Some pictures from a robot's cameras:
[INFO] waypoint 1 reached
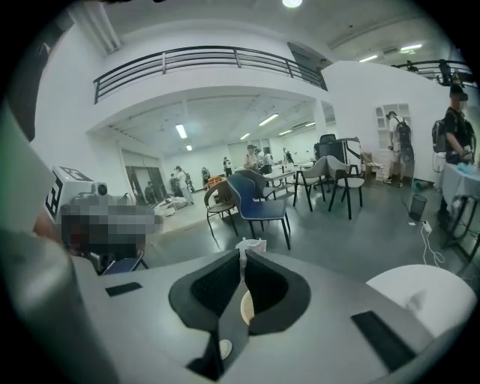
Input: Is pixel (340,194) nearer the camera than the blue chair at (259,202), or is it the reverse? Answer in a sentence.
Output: Between pixel (340,194) and the blue chair at (259,202), the one closer to the camera is the blue chair at (259,202).
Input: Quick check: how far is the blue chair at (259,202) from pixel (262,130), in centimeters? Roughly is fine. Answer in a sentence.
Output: From the blue chair at (259,202) to pixel (262,130) it is 480 cm.
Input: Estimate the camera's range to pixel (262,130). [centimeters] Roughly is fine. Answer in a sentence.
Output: The depth of pixel (262,130) is 490 cm.
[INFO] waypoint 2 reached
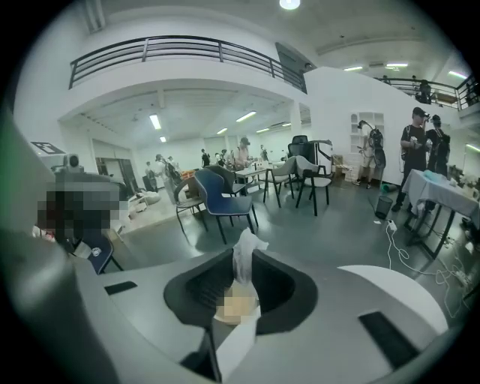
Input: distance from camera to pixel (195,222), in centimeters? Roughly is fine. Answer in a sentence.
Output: The depth of pixel (195,222) is 179 cm.
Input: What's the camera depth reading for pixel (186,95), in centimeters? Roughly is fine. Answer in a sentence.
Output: The camera is separated from pixel (186,95) by 214 cm.
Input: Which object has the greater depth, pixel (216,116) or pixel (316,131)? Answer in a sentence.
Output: Of the two, pixel (216,116) and pixel (316,131), the farther is pixel (216,116).
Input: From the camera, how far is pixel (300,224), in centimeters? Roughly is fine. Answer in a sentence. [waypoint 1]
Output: Pixel (300,224) has a depth from the camera of 143 cm.
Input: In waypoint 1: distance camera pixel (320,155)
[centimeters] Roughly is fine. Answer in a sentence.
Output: The distance between the lens and pixel (320,155) is 200 cm.
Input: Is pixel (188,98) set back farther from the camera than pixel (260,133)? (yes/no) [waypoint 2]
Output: no
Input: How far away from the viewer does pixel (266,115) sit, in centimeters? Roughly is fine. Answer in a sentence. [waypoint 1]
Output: Along the camera's viewing axis, pixel (266,115) is 409 cm out.
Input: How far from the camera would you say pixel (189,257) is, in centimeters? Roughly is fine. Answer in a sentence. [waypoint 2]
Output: Along the camera's viewing axis, pixel (189,257) is 112 cm out.
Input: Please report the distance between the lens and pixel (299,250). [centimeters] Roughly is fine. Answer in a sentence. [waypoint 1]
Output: In camera coordinates, pixel (299,250) has a depth of 103 cm.
